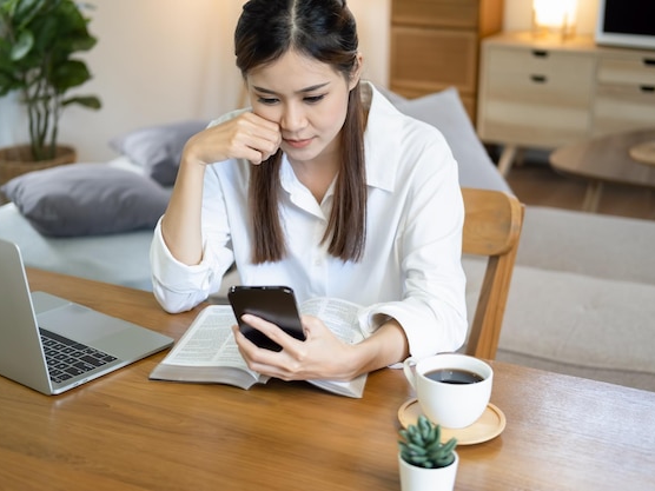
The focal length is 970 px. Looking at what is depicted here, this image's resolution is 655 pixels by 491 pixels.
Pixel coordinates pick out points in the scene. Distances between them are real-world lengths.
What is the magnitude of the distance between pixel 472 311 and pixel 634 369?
418 millimetres

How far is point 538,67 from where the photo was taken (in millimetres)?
4880

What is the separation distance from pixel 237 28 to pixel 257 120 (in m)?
0.14

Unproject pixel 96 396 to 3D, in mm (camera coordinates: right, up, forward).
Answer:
(-318, -207, 1323)

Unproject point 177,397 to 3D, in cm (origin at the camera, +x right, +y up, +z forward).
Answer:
(-20, -21, 131)

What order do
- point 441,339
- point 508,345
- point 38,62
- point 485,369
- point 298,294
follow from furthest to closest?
point 38,62, point 508,345, point 298,294, point 441,339, point 485,369

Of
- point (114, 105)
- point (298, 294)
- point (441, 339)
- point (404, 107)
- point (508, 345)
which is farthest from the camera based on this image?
point (114, 105)

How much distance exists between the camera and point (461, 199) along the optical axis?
1576 millimetres

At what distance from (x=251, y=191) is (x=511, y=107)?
3581mm

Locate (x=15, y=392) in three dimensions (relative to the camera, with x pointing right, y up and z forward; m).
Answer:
(-0.43, -0.20, 1.33)

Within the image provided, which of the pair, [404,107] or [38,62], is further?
[38,62]

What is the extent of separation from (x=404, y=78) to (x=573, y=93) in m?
0.92

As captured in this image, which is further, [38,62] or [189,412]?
[38,62]

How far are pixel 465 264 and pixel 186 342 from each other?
57.0 inches

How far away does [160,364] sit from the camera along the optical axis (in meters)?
1.39

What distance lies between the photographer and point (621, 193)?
4.84m

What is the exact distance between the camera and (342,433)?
3.92ft

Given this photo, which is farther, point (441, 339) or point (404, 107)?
point (404, 107)

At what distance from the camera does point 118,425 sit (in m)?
1.24

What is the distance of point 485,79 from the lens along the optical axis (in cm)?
501

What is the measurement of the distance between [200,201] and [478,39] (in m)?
3.69

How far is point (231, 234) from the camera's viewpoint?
67.6 inches

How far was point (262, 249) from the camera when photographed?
5.47ft
